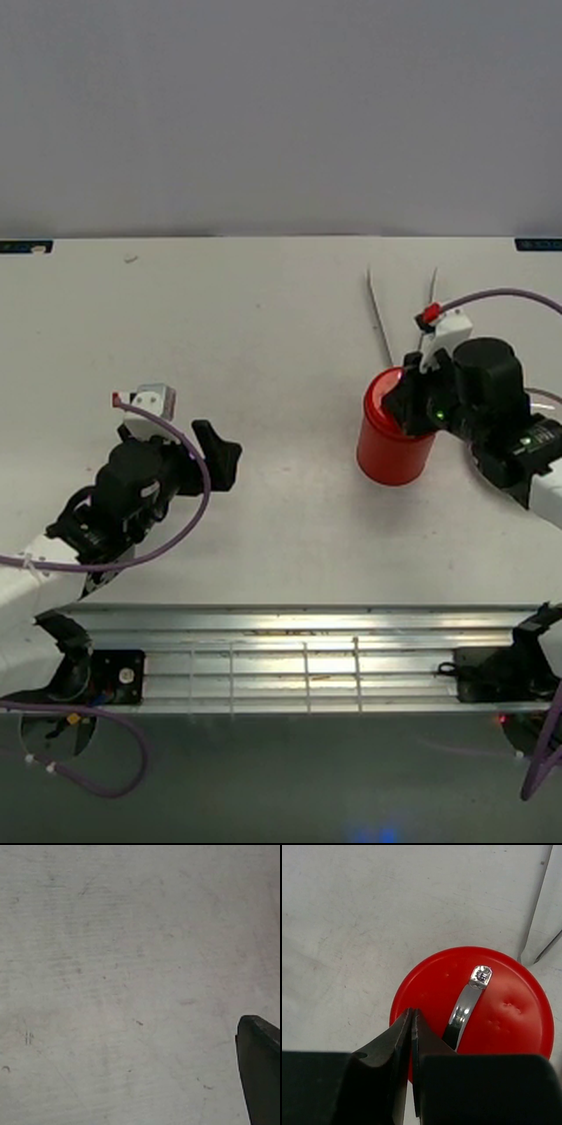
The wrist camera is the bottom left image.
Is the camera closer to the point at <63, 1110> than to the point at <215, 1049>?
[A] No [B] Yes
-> B
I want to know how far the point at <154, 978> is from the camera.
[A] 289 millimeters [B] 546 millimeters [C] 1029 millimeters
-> A
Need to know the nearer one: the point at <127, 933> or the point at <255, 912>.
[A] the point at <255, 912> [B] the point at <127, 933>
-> B
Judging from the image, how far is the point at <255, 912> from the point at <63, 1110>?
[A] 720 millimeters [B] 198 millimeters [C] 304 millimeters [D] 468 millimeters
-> B
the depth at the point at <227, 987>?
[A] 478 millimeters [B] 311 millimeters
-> B
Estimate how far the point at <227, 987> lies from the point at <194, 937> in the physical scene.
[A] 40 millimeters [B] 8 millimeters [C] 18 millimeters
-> A
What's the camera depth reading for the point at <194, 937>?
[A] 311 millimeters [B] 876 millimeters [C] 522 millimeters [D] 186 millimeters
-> A
